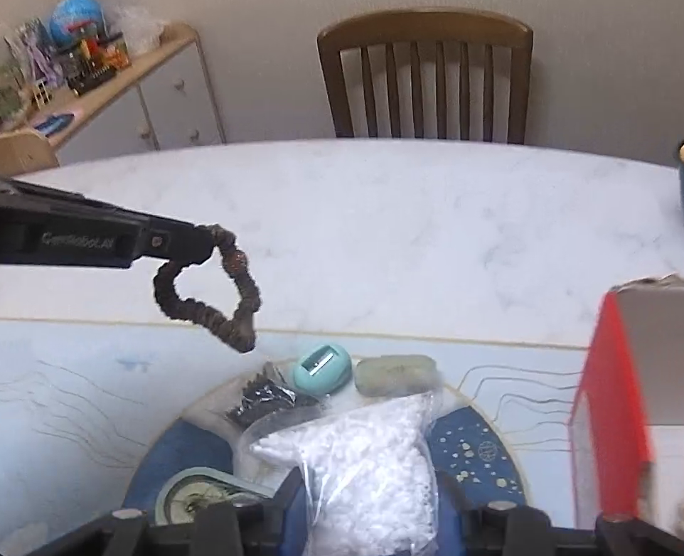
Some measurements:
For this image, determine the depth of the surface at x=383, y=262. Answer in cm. about 43.4 centimetres
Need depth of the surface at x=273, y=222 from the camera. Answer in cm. about 50.5 centimetres
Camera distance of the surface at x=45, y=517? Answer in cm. about 29.1 centimetres
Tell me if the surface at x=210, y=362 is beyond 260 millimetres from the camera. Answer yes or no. yes
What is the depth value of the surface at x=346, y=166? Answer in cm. about 56.9 centimetres
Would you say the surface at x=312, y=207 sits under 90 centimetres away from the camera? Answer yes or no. yes
